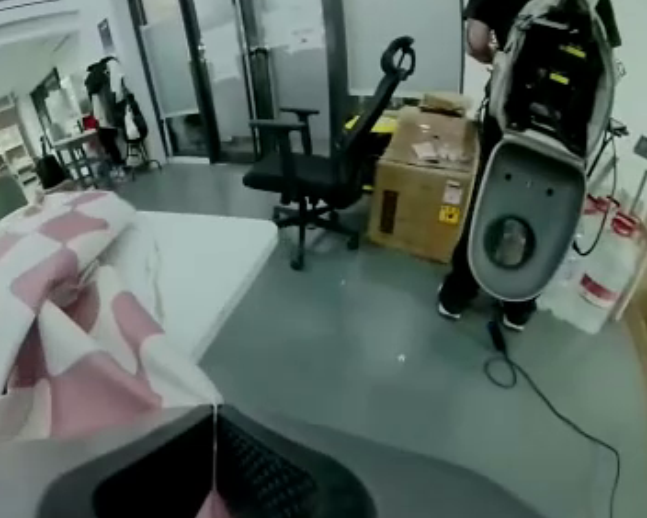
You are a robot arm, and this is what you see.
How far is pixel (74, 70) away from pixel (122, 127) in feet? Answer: 7
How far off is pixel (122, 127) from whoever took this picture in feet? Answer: 9
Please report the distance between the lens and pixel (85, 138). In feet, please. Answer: 8
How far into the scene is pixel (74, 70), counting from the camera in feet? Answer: 9
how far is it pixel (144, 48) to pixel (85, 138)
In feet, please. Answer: 5
